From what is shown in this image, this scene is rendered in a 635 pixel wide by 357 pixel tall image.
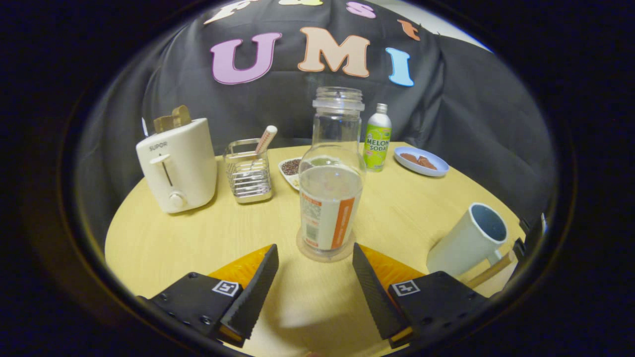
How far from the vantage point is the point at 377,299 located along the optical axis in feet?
0.221

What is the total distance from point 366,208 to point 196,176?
298 mm

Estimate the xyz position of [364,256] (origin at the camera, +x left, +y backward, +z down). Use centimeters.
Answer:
(-3.6, -12.0, 6.8)

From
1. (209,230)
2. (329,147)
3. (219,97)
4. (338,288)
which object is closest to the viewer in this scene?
(329,147)

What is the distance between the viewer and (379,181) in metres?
0.370

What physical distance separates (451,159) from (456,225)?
888 millimetres

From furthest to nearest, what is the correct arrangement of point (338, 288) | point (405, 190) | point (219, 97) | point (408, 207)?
point (219, 97), point (405, 190), point (408, 207), point (338, 288)

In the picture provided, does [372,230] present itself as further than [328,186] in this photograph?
Yes

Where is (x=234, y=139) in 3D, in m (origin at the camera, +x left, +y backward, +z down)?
(0.336, -0.539, -0.203)

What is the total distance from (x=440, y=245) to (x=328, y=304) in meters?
0.168

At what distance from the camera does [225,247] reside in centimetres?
17.4

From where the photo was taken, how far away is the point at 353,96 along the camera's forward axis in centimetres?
10.2

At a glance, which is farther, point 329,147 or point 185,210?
point 185,210

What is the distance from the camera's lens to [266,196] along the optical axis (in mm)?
274

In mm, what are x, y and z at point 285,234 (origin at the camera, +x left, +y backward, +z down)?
(50, -216, 80)

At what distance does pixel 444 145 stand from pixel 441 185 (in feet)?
2.017

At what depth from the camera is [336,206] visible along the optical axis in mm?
134

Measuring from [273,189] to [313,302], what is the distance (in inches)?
9.85

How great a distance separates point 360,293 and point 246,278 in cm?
12.7

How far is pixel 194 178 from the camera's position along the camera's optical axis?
200 millimetres

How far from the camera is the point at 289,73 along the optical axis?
461 millimetres

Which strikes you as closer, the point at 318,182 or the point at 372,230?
the point at 318,182

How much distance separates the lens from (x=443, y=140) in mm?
746
